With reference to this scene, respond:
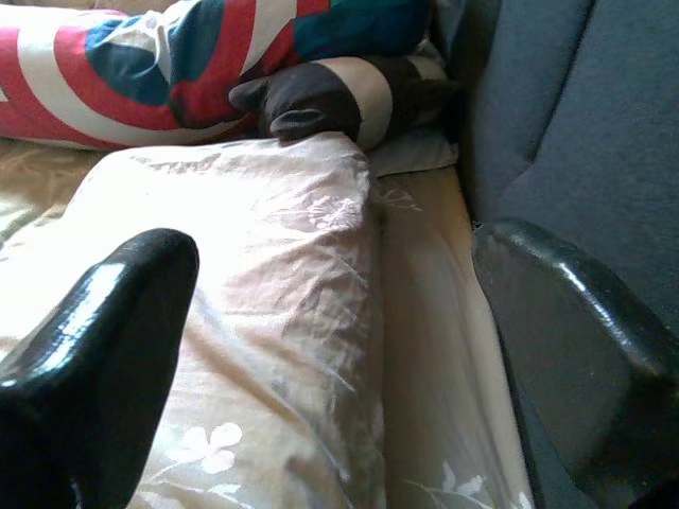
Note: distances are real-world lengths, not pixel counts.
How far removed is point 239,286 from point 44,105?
20.29 inches

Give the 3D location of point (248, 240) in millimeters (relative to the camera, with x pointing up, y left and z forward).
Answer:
(9, 87, 412)

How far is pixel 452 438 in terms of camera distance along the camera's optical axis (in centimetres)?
39.7

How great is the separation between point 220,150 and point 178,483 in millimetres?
401

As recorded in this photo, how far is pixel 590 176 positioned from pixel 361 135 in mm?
346

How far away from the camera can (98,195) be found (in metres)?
0.505

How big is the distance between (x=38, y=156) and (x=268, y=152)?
18.78 inches

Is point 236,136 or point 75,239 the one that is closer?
point 75,239

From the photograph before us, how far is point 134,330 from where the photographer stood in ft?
0.220

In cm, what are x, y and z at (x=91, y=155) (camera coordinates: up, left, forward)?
(16.1, 42.5, 73.1)

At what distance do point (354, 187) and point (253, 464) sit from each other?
308 millimetres

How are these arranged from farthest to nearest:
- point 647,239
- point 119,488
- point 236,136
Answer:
point 236,136 → point 647,239 → point 119,488

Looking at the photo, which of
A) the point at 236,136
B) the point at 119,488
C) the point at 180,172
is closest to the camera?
the point at 119,488

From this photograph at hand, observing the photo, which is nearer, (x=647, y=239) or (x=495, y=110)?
(x=647, y=239)

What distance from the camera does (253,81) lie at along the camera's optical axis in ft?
1.959

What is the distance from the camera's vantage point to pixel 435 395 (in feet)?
1.402

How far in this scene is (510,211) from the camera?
445 mm

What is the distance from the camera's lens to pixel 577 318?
6.8cm

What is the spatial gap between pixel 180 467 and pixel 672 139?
328 millimetres

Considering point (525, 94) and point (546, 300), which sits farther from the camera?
point (525, 94)

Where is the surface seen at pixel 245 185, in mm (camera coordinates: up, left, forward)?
(73, 107, 487)

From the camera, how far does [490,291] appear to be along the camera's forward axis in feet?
0.320

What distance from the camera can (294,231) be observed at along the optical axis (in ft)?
1.362
